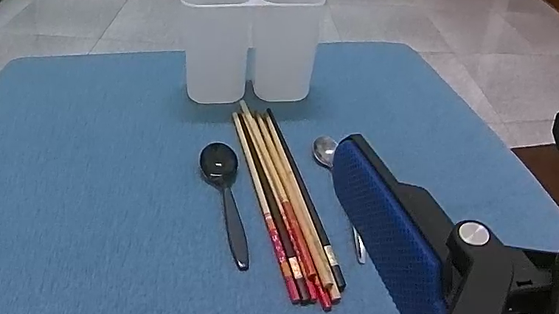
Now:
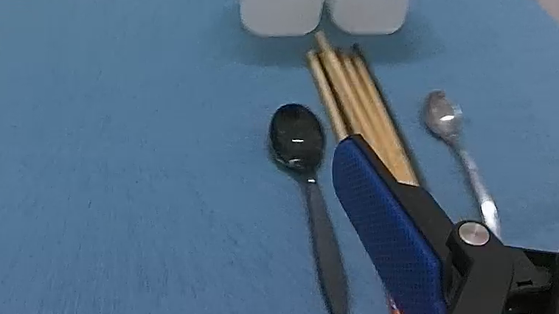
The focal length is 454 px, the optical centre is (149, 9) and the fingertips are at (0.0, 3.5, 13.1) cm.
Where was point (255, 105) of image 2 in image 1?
[193, 147]
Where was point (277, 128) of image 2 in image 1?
[205, 157]
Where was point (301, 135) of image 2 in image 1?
[221, 161]
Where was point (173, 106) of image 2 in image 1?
[137, 147]
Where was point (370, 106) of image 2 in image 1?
[273, 147]
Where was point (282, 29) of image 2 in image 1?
[216, 99]
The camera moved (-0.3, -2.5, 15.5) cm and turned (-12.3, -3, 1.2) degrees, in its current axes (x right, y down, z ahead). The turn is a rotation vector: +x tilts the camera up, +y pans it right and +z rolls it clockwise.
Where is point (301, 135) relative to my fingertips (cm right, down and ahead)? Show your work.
Same point in image 1: (221, 161)
Lens distortion: large, but it has little effect on this depth
Without the rotation = (221, 161) rotated by (12.3, 3, -1.2) degrees = (244, 58)
Shift in y = 58 − 135 = -77 px
Pixels from centre = 58 − 9 = 49 px
Depth = (focal length × move down − pixels from centre × move ahead) ÷ shift = (454 × (-2.5) − 49 × 15.5) ÷ (-77) = (-1135 − 759.5) ÷ (-77) = -1894.5 ÷ (-77) = 24.6 cm
Right of the camera ≈ 8.9 cm
Down from the camera ≈ 7.4 cm
Offset = (right, down, depth) − fingertips = (8.9, 7.4, 24.6) − (0.0, 3.5, 13.1) = (8.9, 3.9, 11.5) cm
Between the fingers? no
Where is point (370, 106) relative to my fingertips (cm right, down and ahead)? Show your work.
Same point in image 1: (273, 147)
Lens distortion: too large to triangulate
Estimated depth ≈ 27.3 cm
Right of the camera ≈ 14.8 cm
Down from the camera ≈ 6.5 cm
Offset = (right, down, depth) − fingertips = (14.8, 6.5, 27.3) − (0.0, 3.5, 13.1) = (14.8, 3.0, 14.2) cm
Between the fingers? no
